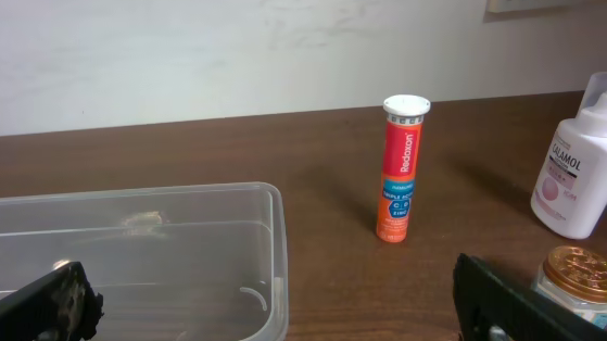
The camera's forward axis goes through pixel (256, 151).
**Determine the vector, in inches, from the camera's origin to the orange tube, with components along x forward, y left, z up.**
(11.5, -4.7, -0.6)

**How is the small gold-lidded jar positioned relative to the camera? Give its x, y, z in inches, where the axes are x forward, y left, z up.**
(8.9, -8.1, -3.1)

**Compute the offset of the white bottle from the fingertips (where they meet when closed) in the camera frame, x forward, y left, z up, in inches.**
(8.0, -10.5, 0.6)

